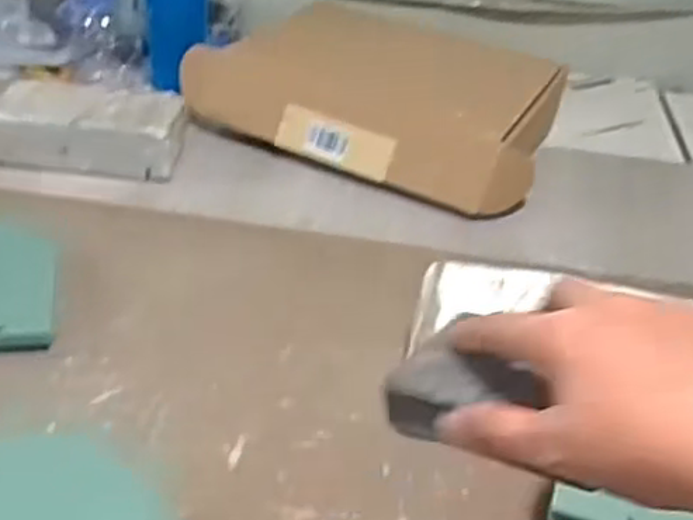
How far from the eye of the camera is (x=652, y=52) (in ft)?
4.645

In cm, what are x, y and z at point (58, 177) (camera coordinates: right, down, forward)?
(-32.9, -9.3, 103.8)

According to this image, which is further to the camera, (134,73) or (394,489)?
(134,73)

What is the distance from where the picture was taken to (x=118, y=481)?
1.836ft

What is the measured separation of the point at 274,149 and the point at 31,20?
0.491 meters

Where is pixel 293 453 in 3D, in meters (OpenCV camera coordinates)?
(-0.042, 0.152, 0.710)

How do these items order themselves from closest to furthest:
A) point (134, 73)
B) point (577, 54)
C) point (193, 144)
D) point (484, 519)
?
1. point (484, 519)
2. point (193, 144)
3. point (134, 73)
4. point (577, 54)

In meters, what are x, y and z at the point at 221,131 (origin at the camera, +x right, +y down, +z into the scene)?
(-0.154, -0.157, 1.124)

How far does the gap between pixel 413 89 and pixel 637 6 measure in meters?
0.488

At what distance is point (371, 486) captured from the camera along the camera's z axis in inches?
27.16

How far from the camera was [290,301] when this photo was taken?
34.04 inches

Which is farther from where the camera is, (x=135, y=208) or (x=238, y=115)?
(x=238, y=115)

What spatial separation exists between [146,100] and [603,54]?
0.724 metres

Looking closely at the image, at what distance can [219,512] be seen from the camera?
2.139ft

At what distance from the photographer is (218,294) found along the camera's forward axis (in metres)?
0.866

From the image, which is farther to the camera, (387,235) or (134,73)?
(134,73)

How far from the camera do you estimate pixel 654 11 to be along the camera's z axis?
4.499ft

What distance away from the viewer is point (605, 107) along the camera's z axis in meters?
1.377

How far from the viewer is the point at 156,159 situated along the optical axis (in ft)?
3.308

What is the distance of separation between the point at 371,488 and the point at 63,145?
0.565 m

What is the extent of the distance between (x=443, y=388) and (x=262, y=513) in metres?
0.311

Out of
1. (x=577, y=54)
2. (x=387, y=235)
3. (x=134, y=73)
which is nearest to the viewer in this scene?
(x=387, y=235)

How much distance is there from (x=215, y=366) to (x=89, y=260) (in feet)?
0.659
